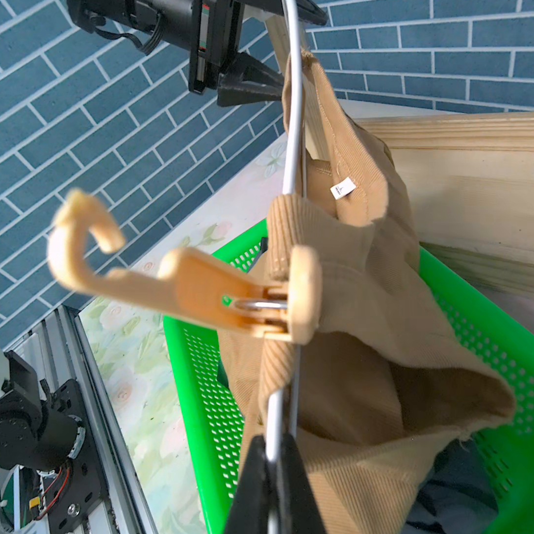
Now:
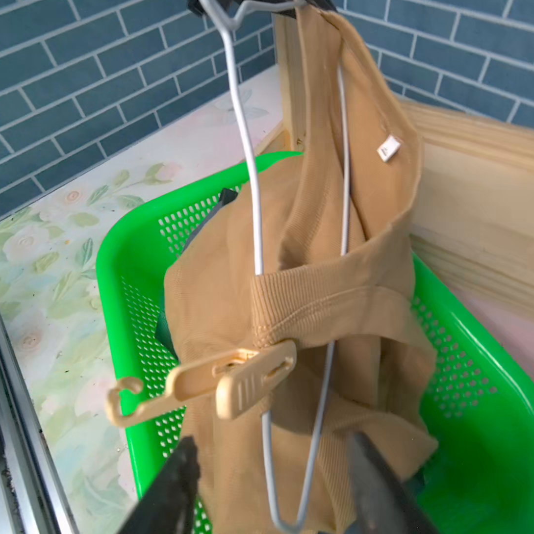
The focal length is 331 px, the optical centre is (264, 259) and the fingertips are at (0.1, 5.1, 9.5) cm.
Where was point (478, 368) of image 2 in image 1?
[532, 376]
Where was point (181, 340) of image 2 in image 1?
[234, 378]
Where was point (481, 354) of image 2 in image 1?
[529, 358]
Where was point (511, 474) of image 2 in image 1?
out of view
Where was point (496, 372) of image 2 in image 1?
out of view
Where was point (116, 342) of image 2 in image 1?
[181, 386]
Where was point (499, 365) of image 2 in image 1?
out of view
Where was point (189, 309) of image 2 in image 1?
[238, 349]
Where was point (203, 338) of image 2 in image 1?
[250, 375]
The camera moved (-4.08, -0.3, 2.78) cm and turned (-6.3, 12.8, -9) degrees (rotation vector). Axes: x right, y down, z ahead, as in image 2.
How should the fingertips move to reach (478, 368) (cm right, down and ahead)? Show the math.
Same point in image 1: (532, 376)
Lens distortion: small
With the camera's turn undone = (532, 376) rotated by (6.3, -12.8, 9) degrees = (406, 353)
Disparity in x = 406 - 478 = -72 px
Pixels from centre = 406 - 264 = 142 px
Depth = (focal length × move right - pixels from centre × move ahead) / disparity = (331 × (-4.08) - 142 × 2.78) / (-72) = (-1350.48 - 394.76) / (-72) = -1745.24 / (-72) = 24.2 cm
Right of the camera ≈ 15.6 cm
Down from the camera ≈ 7.4 cm
Offset = (right, down, depth) - fingertips = (15.6, 7.4, 24.2) - (0.1, 5.1, 9.5) = (15.5, 2.3, 14.7) cm
Would closing now pinch that exact spot? no
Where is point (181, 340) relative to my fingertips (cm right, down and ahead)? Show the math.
Same point in image 1: (234, 378)
Lens distortion: small
With the camera's turn undone = (234, 378) rotated by (6.3, -12.8, 9) degrees = (143, 331)
Disparity in x = 143 - 181 = -38 px
Pixels from centre = 143 - 264 = -121 px
Depth = (focal length × move right - pixels from centre × move ahead) / disparity = (331 × (-4.08) - (-121) × 2.78) / (-38) = (-1350.48 - (-336.38)) / (-38) = -1014.1 / (-38) = 26.7 cm
Right of the camera ≈ -6.7 cm
Down from the camera ≈ 6.0 cm
Offset = (right, down, depth) - fingertips = (-6.7, 6.0, 26.7) - (0.1, 5.1, 9.5) = (-6.8, 0.9, 17.2) cm
Would closing now pinch that exact spot? no
